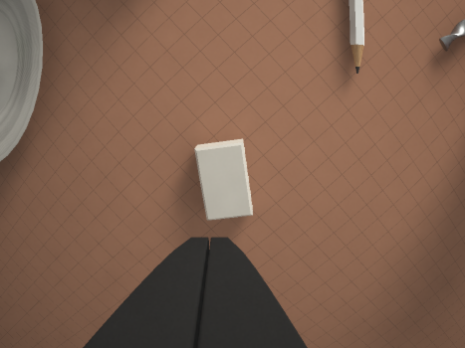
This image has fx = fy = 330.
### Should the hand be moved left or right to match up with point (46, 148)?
Looks like left.

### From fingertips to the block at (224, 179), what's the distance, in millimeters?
Looks like 103 mm.

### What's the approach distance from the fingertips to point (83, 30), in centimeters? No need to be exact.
Approx. 13 cm.

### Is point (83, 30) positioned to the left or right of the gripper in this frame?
Hmm, left.

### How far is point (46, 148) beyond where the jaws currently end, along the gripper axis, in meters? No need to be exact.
Approx. 0.12 m.

